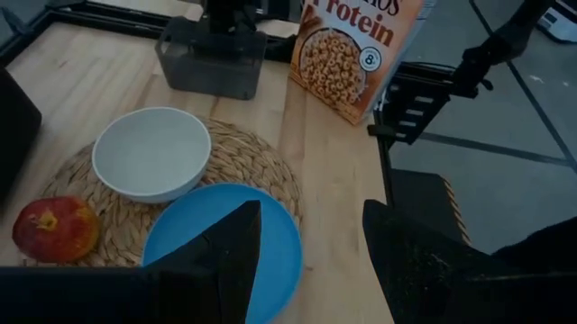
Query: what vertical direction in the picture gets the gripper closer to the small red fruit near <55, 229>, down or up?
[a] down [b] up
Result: a
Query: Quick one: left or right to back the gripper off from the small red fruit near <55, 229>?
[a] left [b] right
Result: b
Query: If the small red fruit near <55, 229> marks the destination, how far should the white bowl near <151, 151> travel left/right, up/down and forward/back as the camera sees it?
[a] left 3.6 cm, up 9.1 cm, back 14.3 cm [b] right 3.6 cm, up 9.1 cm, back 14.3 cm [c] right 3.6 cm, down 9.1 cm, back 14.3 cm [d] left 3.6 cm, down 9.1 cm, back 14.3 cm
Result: d
